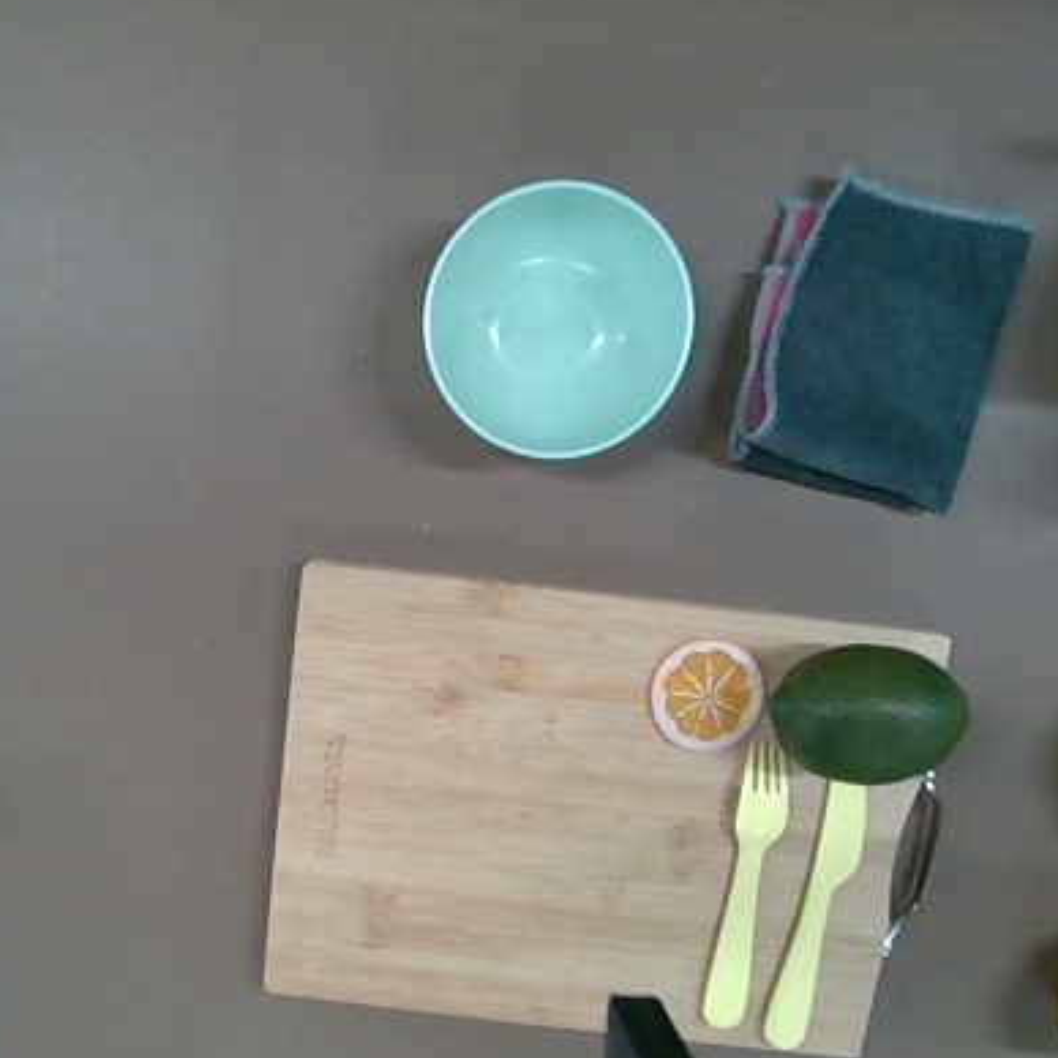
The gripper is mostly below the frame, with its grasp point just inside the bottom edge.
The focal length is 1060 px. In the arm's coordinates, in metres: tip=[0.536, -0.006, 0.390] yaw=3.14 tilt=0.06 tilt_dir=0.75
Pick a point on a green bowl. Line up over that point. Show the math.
Green bowl: pixel (560, 312)
Going straight down, the gripper lands at: (381, 635)
Error right in the picture ≈ 0.088 m
Error up in the picture ≈ 0.157 m
Picture right, in the arm's axes = (cos(yaw), sin(yaw)) = (cos(3.14), sin(3.14)) = (-1.000, 0.002)
Picture up, in the arm's axes = (-sin(yaw), cos(yaw)) = (-0.002, -1.000)
Move = error right × picture right + error up × picture up = 0.088 × (-1.000, 0.002) + 0.157 × (-0.002, -1.000) = (-0.088, -0.157) m
Goal = tip + move = (0.536, -0.006) + (-0.088, -0.157) = (0.448, -0.163) m
Distance to move = √((-0.088)² + (-0.157)²) = 0.180 m
Lined up to begin with (within 0.02 m)? 0.180 ≥ 0.02, so no
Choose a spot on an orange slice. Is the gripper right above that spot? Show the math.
Orange slice: pixel (704, 693)
Going straight down, the gripper lands at: (381, 635)
Error right in the picture ≈ 0.163 m
Error up in the picture ≈ -0.030 m
Picture right, in the arm's axes = (cos(yaw), sin(yaw)) = (cos(3.14), sin(3.14)) = (-1.000, 0.002)
Picture up, in the arm's axes = (-sin(yaw), cos(yaw)) = (-0.002, -1.000)
Move = error right × picture right + error up × picture up = 0.163 × (-1.000, 0.002) + (-0.030) × (-0.002, -1.000) = (-0.163, 0.030) m
Goal = tip + move = (0.536, -0.006) + (-0.163, 0.030) = (0.373, 0.024) m
Distance to move = √((-0.163)² + 0.030²) = 0.166 m
Lined up (within 0.02 m)? 0.166 ≥ 0.02, so no
